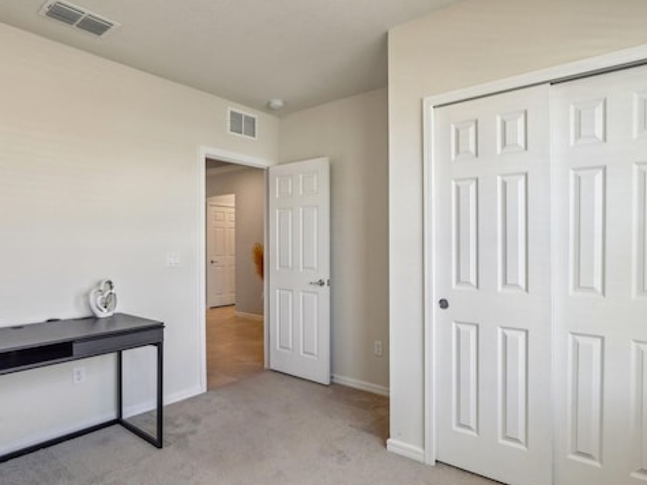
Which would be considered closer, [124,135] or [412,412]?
[412,412]

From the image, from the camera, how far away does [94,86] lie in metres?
2.91

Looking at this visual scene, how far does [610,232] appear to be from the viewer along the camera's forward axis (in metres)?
1.81

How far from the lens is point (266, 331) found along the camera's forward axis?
13.7 feet

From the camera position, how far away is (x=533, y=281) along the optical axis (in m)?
1.98

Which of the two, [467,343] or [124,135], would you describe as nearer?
[467,343]

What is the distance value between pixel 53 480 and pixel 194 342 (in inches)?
53.5

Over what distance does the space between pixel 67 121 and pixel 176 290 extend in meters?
1.42

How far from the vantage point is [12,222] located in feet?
8.35

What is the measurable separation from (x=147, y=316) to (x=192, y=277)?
475 mm

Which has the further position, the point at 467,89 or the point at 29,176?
the point at 29,176

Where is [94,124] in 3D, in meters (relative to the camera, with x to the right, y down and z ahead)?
(-1.59, -0.82, 2.91)

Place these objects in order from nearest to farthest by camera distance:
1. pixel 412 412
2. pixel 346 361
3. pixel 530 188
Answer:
pixel 530 188 → pixel 412 412 → pixel 346 361

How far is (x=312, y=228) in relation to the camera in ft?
12.3

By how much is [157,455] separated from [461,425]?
5.91ft

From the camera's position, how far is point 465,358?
220cm

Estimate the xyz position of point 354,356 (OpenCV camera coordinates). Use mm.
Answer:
(290, 1032, 3638)

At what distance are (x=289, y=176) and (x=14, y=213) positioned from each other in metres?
2.13

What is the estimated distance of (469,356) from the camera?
2.19 meters

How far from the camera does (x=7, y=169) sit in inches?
99.6

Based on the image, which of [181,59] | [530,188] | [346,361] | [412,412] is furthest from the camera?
[346,361]

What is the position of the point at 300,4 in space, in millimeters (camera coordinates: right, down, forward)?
(-122, -1299, 2240)

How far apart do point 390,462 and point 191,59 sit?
9.71 ft
